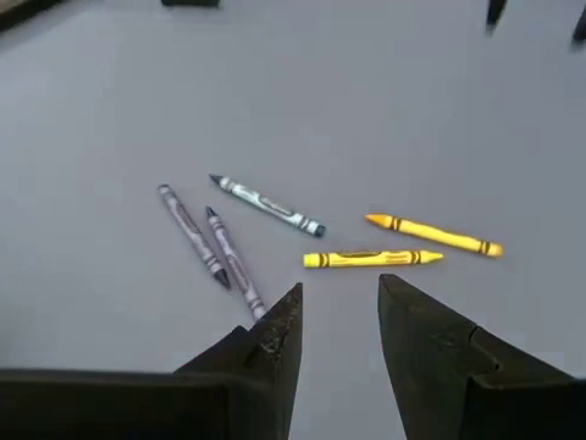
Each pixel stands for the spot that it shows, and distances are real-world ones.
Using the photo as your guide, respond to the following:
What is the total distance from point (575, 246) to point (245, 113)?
0.878 feet

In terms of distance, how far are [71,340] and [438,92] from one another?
1.129ft

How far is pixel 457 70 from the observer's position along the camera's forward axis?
14.65 inches

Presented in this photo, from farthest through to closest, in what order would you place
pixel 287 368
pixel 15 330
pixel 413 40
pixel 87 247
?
1. pixel 413 40
2. pixel 87 247
3. pixel 15 330
4. pixel 287 368

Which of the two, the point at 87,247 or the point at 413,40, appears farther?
the point at 413,40

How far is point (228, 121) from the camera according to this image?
327mm

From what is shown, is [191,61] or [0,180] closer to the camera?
[0,180]

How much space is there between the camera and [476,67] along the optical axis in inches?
14.77

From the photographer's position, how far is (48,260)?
0.25 metres

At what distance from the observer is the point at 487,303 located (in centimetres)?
24.9

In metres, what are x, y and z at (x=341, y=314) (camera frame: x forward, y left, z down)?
(0.242, -0.030, 0.058)

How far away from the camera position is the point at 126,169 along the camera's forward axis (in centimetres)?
29.6

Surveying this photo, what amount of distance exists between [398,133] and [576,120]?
162mm

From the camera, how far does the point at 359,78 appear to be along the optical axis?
0.36 metres

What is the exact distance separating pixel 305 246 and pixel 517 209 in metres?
0.16

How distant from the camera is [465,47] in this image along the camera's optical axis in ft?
1.29

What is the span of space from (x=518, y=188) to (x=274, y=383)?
1.001 feet

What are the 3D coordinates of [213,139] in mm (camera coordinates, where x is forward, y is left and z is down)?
(315, 63, -63)

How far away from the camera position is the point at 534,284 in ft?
0.84

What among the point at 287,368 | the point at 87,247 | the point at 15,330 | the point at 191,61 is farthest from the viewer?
the point at 191,61

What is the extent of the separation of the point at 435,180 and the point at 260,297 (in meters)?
0.16

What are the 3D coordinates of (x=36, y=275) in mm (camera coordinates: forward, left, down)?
(248, 163, 35)

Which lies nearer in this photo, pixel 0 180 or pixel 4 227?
pixel 4 227
